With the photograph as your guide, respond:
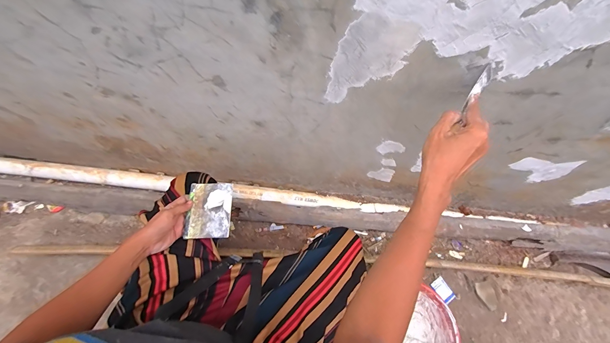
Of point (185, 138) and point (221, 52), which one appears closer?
point (221, 52)

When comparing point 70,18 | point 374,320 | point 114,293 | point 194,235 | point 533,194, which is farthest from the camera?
point 533,194

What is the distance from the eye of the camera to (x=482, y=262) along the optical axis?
842 mm

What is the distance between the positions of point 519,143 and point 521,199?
320mm

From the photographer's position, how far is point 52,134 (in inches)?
28.21

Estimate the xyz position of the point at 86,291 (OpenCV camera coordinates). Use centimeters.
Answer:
(-33.5, 18.5, 43.8)

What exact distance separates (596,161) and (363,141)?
1.580 feet

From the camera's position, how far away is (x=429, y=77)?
433mm

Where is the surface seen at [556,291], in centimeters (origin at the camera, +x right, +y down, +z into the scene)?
(72.9, 34.7, 82.7)

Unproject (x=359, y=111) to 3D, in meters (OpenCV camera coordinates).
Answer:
(0.098, -0.109, 0.516)

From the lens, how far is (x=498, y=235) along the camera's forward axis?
837mm

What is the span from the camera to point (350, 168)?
0.718 metres

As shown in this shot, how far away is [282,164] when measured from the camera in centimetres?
73.5

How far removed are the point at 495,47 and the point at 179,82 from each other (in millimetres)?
490

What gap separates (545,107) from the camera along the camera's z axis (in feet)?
1.531

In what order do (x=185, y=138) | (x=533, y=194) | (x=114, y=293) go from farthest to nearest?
(x=533, y=194), (x=185, y=138), (x=114, y=293)

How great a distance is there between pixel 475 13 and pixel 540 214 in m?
0.794

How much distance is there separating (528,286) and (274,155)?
82.0 centimetres

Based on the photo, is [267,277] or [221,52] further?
[267,277]

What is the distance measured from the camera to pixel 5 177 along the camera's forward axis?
855mm

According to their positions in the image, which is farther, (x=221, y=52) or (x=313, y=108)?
(x=313, y=108)

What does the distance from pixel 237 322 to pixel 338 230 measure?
1.017 feet

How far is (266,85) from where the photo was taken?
48.4 centimetres
